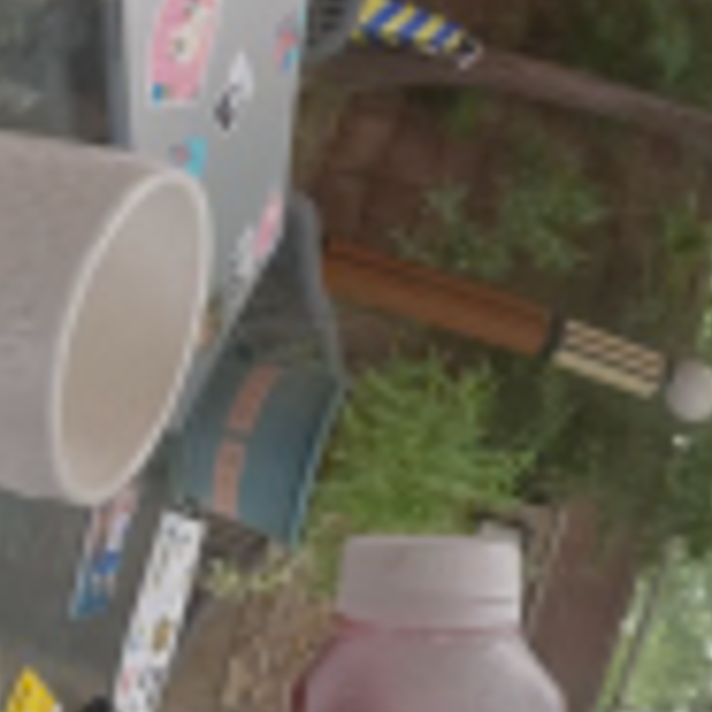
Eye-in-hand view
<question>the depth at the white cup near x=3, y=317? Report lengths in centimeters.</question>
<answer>The z-distance from the camera to the white cup near x=3, y=317 is 13.2 cm.</answer>
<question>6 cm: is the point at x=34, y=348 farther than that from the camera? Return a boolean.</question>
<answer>True</answer>
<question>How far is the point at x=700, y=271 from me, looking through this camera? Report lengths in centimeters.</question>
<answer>In this image, the depth of the point at x=700, y=271 is roughly 281.3 cm.</answer>
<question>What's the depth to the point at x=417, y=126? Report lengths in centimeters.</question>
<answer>The point at x=417, y=126 lies at roughly 309.2 cm from the camera.</answer>
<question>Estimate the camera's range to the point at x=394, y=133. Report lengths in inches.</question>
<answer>The camera is separated from the point at x=394, y=133 by 122.1 in.</answer>
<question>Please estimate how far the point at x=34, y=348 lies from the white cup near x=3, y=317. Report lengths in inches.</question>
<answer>The distance of the point at x=34, y=348 from the white cup near x=3, y=317 is about 0.4 in.</answer>
